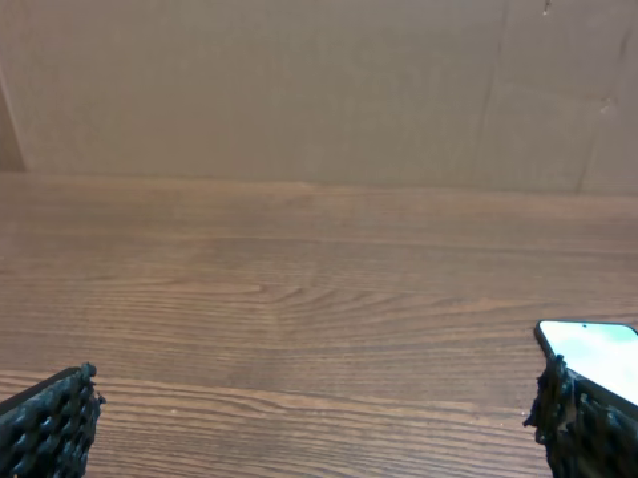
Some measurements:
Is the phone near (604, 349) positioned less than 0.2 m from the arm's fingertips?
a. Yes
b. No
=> b.
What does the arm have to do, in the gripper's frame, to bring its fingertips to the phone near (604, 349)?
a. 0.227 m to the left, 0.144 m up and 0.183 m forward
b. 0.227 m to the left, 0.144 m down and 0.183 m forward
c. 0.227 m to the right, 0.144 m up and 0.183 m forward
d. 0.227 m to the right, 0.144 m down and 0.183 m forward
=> d.
